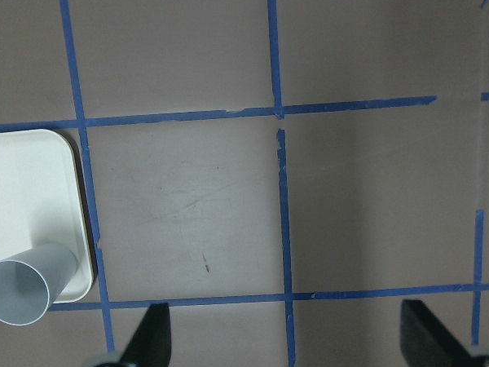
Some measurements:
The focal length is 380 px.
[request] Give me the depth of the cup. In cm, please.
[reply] 46.2 centimeters.
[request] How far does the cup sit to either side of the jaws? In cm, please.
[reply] Left 29.0 centimeters.
